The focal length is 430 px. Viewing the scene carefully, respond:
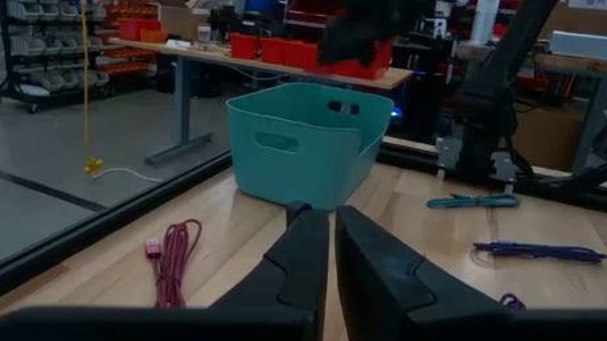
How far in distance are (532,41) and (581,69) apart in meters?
1.521

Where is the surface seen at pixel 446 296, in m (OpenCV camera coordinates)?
(0.021, 0.019, 0.064)

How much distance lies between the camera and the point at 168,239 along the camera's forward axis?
0.442 meters

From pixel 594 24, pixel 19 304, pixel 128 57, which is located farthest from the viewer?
pixel 128 57

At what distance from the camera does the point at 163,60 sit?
16.406ft

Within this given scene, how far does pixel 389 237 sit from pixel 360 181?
0.549 meters

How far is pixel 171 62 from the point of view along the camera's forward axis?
4990 mm

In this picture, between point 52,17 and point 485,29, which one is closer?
point 485,29

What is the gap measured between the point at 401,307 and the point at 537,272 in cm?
49.2

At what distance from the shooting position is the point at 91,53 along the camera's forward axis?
164.01 inches

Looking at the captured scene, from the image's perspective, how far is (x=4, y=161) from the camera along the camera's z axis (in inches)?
102.96

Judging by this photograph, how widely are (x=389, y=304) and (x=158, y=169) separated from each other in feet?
9.434

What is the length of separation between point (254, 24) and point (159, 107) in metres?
1.791

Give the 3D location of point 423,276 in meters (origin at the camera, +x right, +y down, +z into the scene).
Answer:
(0.019, 0.017, 0.070)

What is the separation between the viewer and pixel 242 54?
242.8 centimetres

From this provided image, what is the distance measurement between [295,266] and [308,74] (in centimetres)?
219.7

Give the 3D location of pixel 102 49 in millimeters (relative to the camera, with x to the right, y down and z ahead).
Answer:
(-1982, -1192, 4129)

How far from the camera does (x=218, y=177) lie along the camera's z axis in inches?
24.93

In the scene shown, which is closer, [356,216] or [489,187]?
[356,216]

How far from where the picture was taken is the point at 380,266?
7.4 centimetres

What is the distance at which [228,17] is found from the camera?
288.1cm

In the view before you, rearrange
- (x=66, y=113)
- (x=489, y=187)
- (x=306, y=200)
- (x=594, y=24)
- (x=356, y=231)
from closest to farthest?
(x=356, y=231) < (x=306, y=200) < (x=489, y=187) < (x=594, y=24) < (x=66, y=113)
